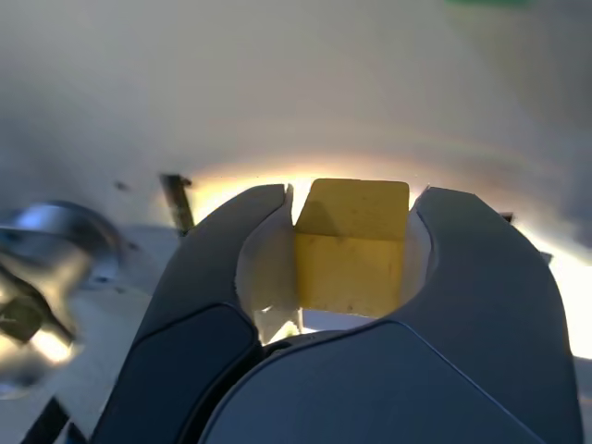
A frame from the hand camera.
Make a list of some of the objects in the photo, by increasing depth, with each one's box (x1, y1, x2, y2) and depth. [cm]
black plastic part: [160, 174, 194, 237], 31.2 cm
shiny metal cylinder: [0, 203, 120, 398], 31.3 cm

